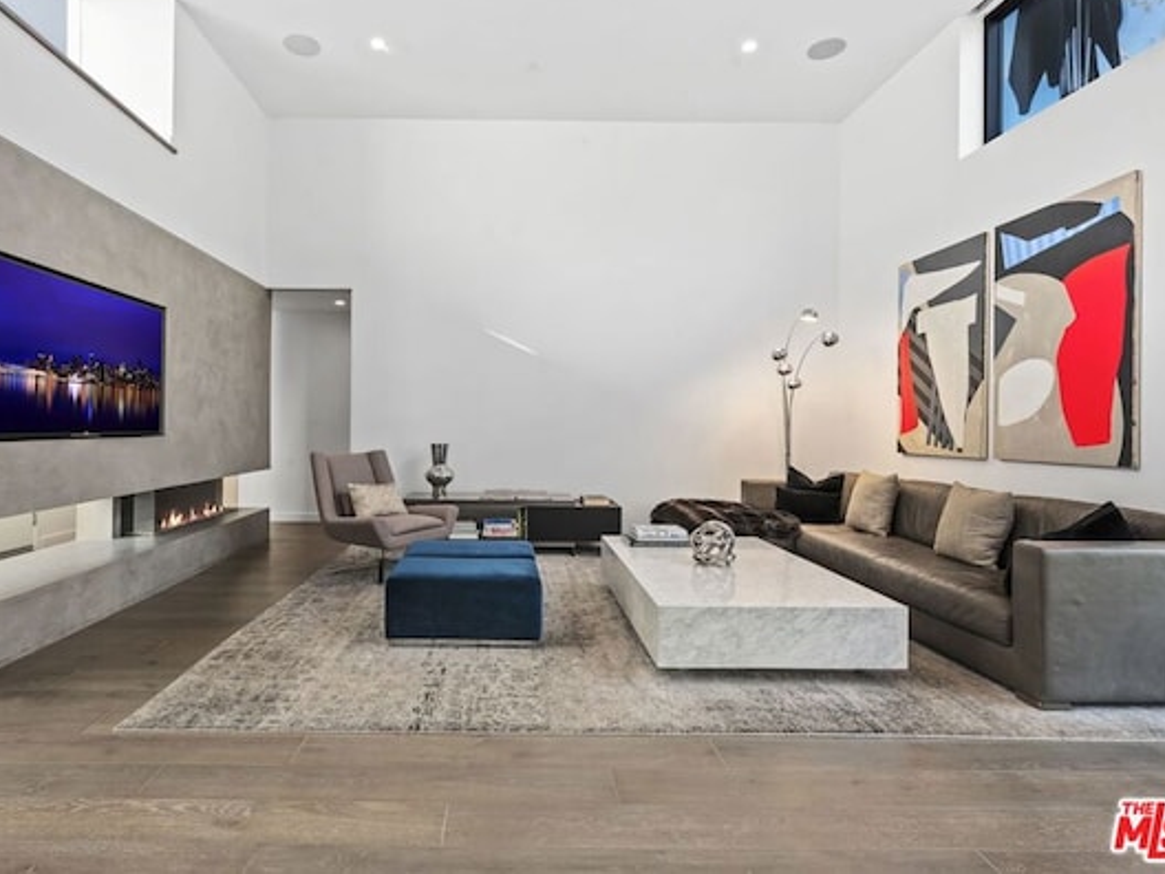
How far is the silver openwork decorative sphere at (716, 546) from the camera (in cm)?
380.5
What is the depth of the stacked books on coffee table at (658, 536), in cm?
432.8
